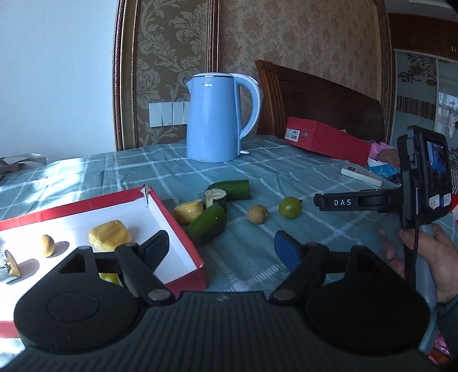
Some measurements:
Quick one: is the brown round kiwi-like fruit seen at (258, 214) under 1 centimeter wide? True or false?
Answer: false
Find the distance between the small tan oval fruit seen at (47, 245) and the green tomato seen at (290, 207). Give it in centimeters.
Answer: about 33.5 centimeters
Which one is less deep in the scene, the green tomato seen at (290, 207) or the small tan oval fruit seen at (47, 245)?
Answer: the small tan oval fruit
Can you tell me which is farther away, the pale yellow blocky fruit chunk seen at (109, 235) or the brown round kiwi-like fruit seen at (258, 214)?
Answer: the brown round kiwi-like fruit
